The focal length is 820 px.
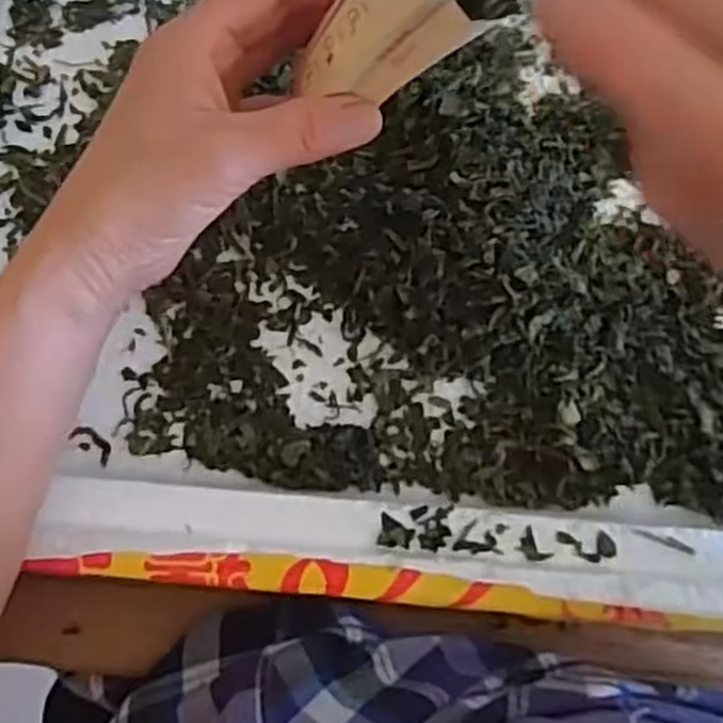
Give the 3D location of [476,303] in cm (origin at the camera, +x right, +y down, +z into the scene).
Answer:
(4.4, -2.6, 33.4)

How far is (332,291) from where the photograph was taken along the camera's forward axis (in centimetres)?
35.2

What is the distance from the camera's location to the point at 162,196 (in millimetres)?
253

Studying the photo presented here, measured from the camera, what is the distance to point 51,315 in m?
0.263

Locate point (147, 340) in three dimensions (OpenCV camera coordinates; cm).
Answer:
(-9.1, -1.0, 34.5)

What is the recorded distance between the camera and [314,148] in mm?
263

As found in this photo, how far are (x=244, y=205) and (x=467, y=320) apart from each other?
104 millimetres

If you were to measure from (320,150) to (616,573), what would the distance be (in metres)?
0.191

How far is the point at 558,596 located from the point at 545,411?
6.8 cm

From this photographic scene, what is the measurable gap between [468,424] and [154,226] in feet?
0.541

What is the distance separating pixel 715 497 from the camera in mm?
361

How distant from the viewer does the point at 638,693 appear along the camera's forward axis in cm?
35.2

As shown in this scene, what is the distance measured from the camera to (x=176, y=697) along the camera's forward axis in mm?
340

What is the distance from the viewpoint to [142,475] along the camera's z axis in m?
0.339

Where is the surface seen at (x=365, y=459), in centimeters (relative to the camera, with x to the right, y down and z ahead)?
(-0.1, 3.5, 35.0)

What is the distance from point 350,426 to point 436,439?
0.116 ft

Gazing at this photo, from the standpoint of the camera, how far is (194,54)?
0.254 m

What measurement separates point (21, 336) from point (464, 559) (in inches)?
7.09
